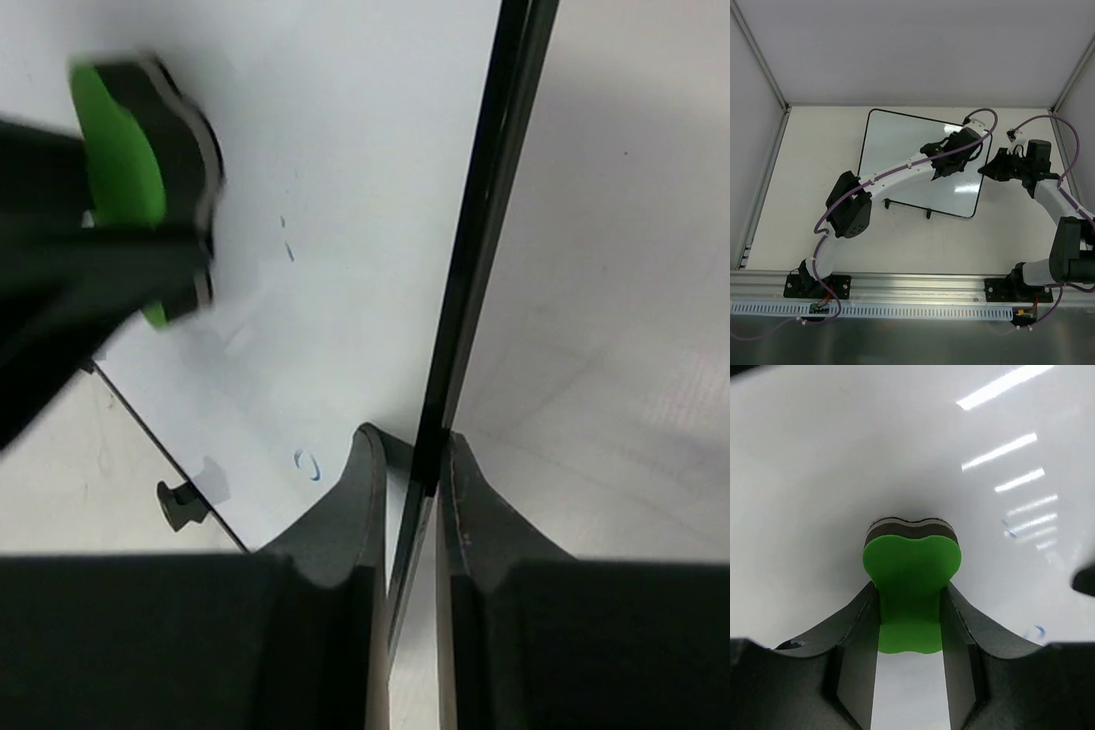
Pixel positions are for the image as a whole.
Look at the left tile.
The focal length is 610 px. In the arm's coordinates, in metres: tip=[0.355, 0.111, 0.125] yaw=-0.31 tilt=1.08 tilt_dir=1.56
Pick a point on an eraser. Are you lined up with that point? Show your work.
Eraser: pixel (121, 154)
Spot straight below the gripper: (564, 458)
Offset right in the image ≈ -0.065 m
Offset up in the image ≈ 0.078 m
Image right, in the arm's axes = (cos(yaw), sin(yaw)) = (cos(-0.31), sin(-0.31)) = (0.952, -0.305)
Image up, in the arm's axes = (-sin(yaw), cos(yaw)) = (0.305, 0.952)
Move = offset right × image right + offset up × image up = -0.065 × (0.952, -0.305) + 0.078 × (0.305, 0.952) = (-0.038, 0.094) m
New position = tip + move = (0.355, 0.111) + (-0.038, 0.094) = (0.317, 0.205) m
Distance to move = √((-0.038)² + 0.094²) = 0.101 m
Lined up (within 0.02 m)? 0.101 ≥ 0.02, so no
